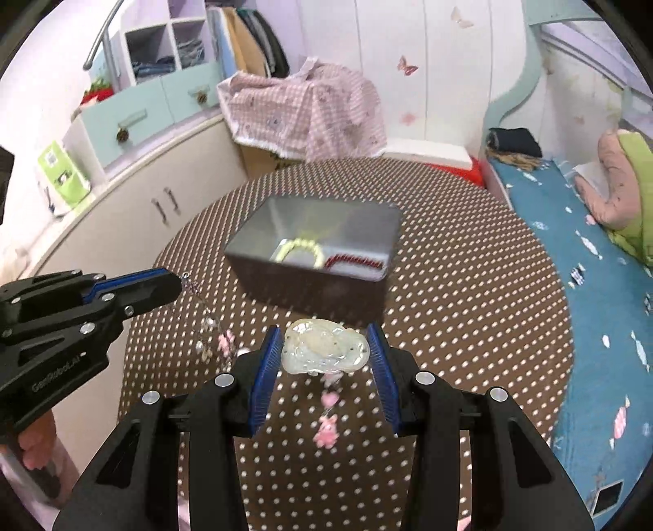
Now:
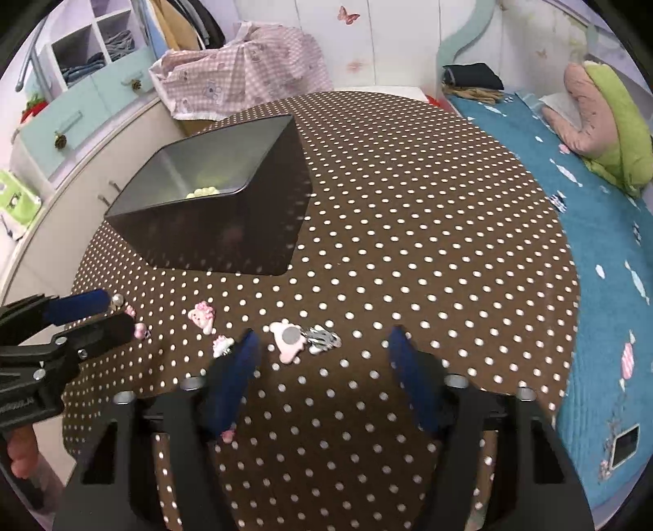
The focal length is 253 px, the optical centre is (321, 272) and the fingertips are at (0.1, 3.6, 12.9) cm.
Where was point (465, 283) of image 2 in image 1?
[487, 353]
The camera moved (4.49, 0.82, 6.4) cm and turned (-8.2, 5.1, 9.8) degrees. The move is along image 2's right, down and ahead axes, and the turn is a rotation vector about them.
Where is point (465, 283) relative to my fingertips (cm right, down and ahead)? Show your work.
Match in image 1: (487, 353)
Lens distortion: too large to triangulate
Depth ~ 13.6 cm
Right of the camera ~ 8.8 cm
Down from the camera ~ 0.7 cm
Offset = (right, down, depth) - fingertips = (8.8, 0.7, 13.6) - (0.1, 3.6, 12.9) = (8.7, -2.9, 0.7) cm
Between the fingers? no
